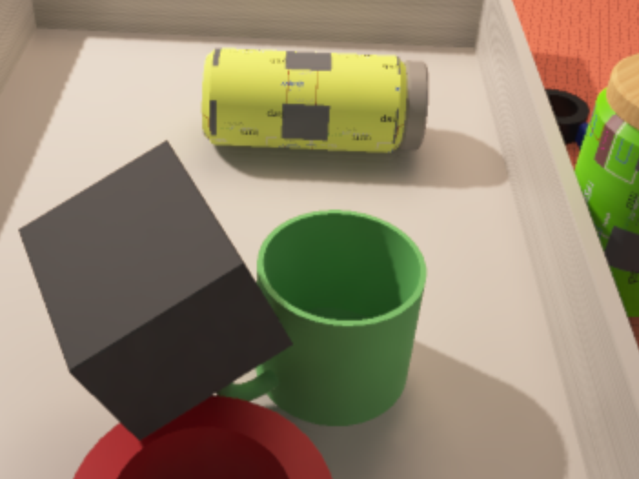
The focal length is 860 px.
| spatial distance the point at (324, 172) to the box at (150, 294) | 28.7 cm. |
| deeper of the box at (150, 294) and the mug at (337, 285) | The mug. |
| the point at (252, 88) depth from viewpoint | 57.6 cm. |
| the point at (354, 294) range from camera | 49.1 cm. |
